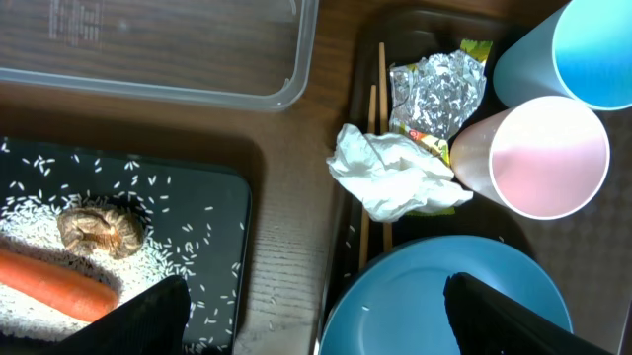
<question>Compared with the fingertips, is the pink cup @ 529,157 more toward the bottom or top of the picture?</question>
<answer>The pink cup @ 529,157 is closer to the top edge than the fingertips.</answer>
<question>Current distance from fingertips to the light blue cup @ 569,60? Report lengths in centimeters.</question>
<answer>approx 28.2 cm</answer>
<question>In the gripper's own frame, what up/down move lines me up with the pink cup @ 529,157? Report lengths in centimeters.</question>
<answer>Move 2.1 cm down.</answer>
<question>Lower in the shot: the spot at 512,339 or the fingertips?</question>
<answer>In the shot, the spot at 512,339 appears lower than the fingertips.</answer>
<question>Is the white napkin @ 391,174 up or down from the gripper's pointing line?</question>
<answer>Shift down.</answer>
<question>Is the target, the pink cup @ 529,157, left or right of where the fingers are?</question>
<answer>Right, that's it.</answer>
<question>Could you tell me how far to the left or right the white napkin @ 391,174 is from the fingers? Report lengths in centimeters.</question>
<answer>From here, 5.6 cm to the right.</answer>
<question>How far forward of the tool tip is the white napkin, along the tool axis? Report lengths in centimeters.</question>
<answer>Roughly 15.1 cm.</answer>
